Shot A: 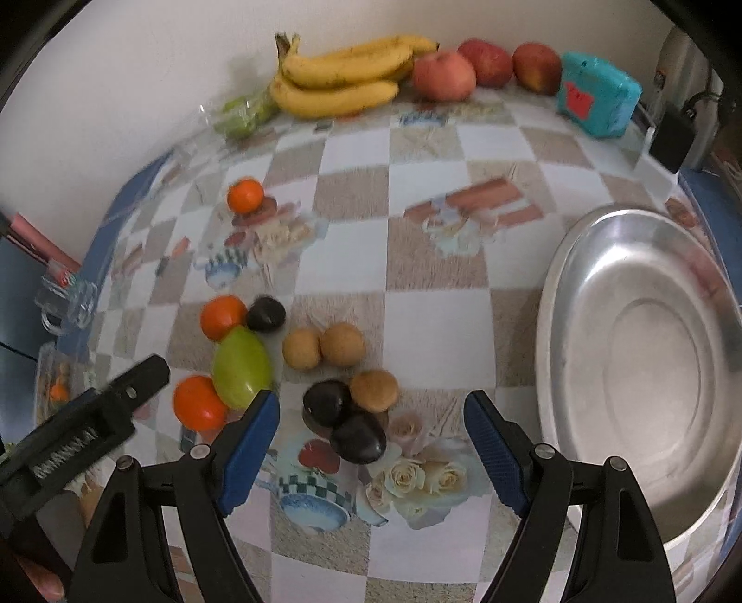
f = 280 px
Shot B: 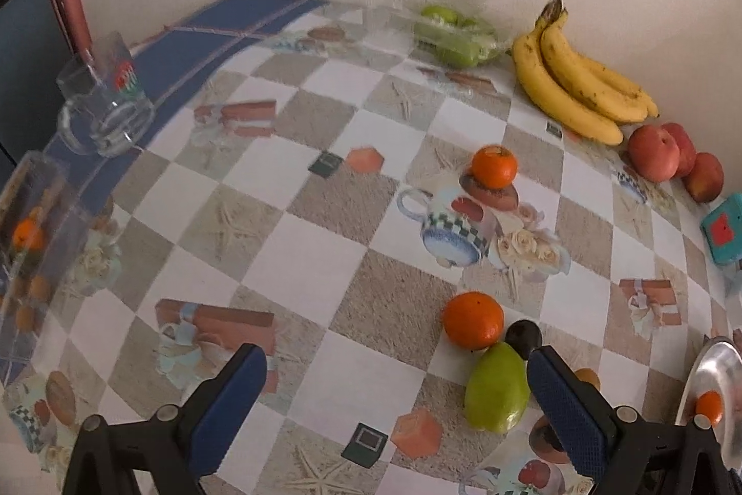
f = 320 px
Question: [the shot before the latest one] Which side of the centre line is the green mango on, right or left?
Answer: left

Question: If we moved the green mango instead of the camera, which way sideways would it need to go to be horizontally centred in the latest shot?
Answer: left

